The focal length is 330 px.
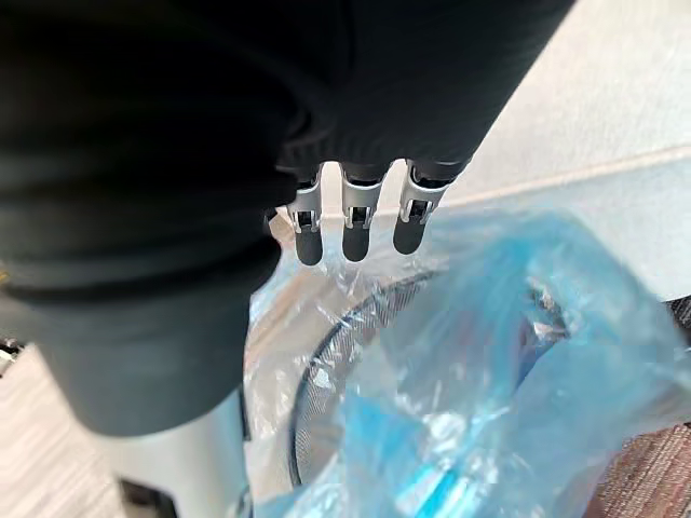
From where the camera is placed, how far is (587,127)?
17.0 centimetres

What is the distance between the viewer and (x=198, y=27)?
0.039 metres

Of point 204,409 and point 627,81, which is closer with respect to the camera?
point 204,409

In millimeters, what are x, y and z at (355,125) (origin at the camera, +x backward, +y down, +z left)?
(-66, -30, -4)

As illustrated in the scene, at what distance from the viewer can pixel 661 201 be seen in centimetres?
18.2

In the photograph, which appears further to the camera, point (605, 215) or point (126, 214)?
point (605, 215)

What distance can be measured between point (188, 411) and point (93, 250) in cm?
3.3

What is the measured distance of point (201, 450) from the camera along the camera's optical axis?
6.4 centimetres

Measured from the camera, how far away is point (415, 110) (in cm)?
6.5

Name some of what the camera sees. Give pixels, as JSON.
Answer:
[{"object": "small bin", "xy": [328, 362]}]

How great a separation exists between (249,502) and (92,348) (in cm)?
6.0

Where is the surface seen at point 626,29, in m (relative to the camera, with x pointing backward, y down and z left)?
(-0.146, -0.114, -0.136)

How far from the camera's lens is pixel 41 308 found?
45mm

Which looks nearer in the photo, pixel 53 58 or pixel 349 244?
pixel 53 58

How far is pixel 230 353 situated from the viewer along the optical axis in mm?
63

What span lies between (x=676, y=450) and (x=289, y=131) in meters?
0.400

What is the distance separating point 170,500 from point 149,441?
1.5 centimetres

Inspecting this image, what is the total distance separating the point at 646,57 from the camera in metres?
0.146
